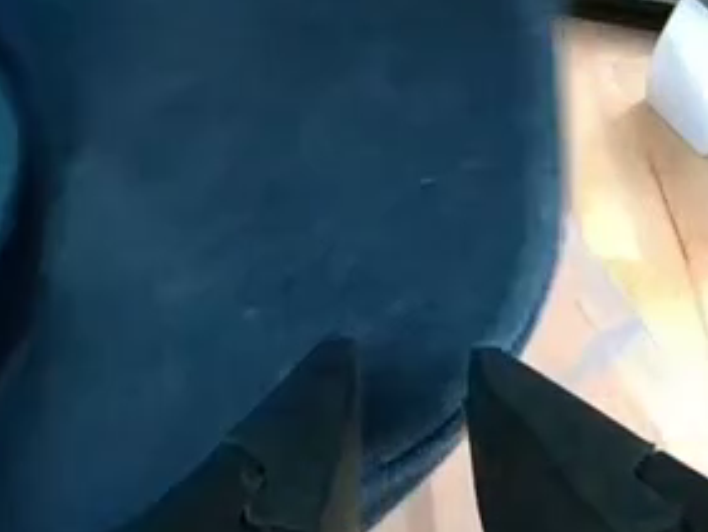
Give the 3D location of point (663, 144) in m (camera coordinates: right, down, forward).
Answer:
(0.166, -0.065, 0.435)

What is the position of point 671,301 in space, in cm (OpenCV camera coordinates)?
(14.2, 1.6, 36.7)

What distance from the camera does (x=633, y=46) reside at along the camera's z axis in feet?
1.60

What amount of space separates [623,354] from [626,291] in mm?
35

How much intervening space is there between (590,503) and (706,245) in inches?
14.27

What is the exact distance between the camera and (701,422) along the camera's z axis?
0.33 meters

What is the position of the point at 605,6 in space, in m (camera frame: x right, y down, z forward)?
(0.154, -0.159, 0.493)

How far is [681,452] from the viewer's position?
0.32m

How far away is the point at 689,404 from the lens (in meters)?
0.33

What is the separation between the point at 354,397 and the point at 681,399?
0.28 metres

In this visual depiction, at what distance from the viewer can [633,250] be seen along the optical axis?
38.2 cm

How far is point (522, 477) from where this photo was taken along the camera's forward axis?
0.268 feet

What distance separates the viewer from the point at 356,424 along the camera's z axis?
90mm

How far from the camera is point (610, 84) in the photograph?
45.9 cm

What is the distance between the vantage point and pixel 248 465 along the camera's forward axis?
0.235 ft
